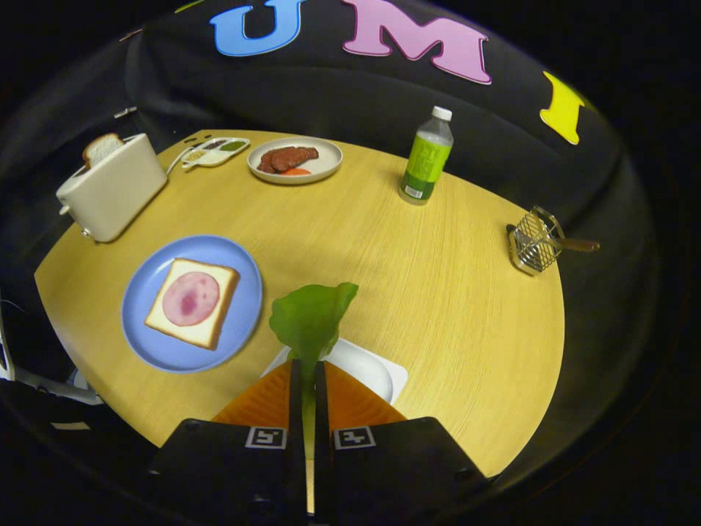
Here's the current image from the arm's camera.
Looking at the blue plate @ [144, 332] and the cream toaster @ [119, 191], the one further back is the cream toaster.
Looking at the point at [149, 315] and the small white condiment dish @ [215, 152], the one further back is the small white condiment dish @ [215, 152].
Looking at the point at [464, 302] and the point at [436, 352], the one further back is the point at [464, 302].
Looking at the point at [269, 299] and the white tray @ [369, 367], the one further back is the point at [269, 299].
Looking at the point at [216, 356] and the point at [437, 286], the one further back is the point at [437, 286].
